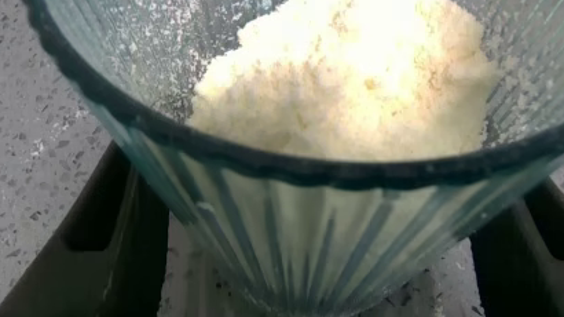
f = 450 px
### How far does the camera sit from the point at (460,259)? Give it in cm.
I'd estimate 14.0 centimeters.

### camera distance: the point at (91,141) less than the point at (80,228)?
no

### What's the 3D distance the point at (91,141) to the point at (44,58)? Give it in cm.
It comes to 5.2 centimeters.

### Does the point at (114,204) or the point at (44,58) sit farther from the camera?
The point at (44,58), I'd say.

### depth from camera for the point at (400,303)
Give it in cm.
13.4 centimeters.

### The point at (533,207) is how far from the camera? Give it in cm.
Its depth is about 8.9 centimeters.

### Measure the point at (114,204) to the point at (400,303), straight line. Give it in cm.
Just about 8.9 centimeters.

